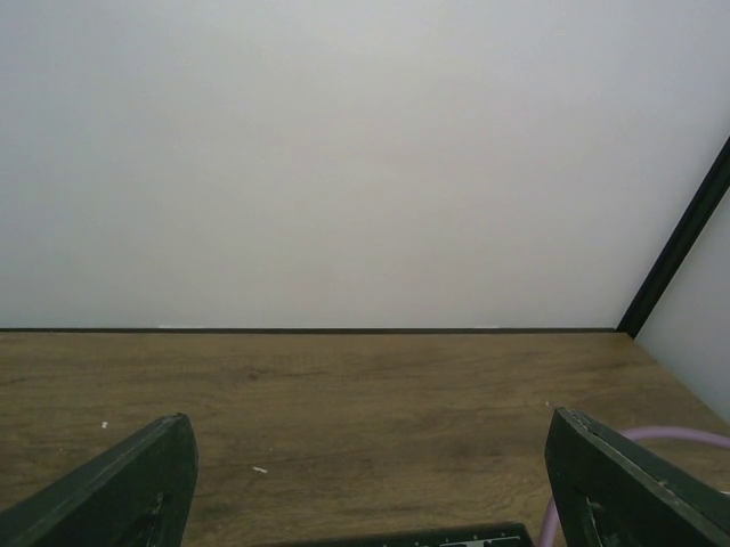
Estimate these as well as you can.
[request] How much distance separates the camera from the spot at pixel x=58, y=45 (centimeters)?
[reply] about 46.5 cm
[request] Give me the depth of the spot at pixel x=459, y=520. Use centimeters.
[reply] about 47.8 cm
[request] Any idea how far the spot at pixel x=403, y=55 is from the spot at pixel x=76, y=89 (centimeters)?
[reply] about 37.9 cm
[request] Report the depth value at the spot at pixel x=528, y=390. Use centimeters.
[reply] about 68.9 cm
[request] Quick one: the spot at pixel x=546, y=288 or the spot at pixel x=403, y=55, which is farther out from the camera?
[reply] the spot at pixel x=546, y=288
[request] Depth of the spot at pixel x=76, y=89 from the viewer (centimeters)?
[reply] about 49.0 cm
[request] what is distance of the spot at pixel x=497, y=83 to the camera
Use centimeters.
[reply] about 60.3 cm
